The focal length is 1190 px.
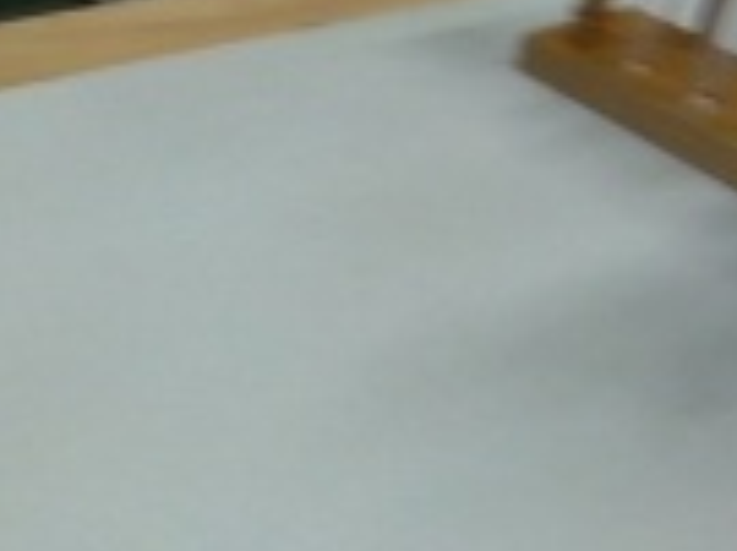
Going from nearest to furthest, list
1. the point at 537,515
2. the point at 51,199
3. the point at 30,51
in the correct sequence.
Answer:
the point at 537,515
the point at 51,199
the point at 30,51

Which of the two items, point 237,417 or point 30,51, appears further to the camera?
point 30,51

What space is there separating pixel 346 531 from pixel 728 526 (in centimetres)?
9.2

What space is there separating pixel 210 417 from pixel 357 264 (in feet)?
0.28

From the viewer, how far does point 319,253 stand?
36.9 cm

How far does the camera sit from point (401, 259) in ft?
1.22

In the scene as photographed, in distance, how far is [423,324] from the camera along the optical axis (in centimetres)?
34.7

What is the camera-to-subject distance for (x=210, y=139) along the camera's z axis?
0.42 meters

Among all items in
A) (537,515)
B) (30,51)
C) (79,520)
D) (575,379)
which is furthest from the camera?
(30,51)

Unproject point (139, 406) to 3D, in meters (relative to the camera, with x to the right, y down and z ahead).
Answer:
(-0.060, 0.034, 0.302)

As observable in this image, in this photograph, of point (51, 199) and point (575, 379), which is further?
point (51, 199)

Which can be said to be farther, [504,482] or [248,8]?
[248,8]

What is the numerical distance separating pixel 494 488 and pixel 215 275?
0.11m

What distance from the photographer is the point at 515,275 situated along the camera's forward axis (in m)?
0.37

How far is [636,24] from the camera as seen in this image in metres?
0.51

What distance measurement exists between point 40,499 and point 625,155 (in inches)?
10.25

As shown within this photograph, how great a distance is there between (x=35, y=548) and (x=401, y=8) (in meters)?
0.34

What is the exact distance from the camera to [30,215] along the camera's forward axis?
36.4 centimetres

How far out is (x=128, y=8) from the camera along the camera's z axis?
21.55 inches

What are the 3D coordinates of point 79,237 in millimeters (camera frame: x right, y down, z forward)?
(-90, -12, 358)

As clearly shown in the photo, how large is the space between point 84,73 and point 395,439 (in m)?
0.26

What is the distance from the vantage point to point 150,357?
1.042 ft

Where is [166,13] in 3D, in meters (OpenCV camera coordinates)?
(-0.096, -0.123, 0.549)
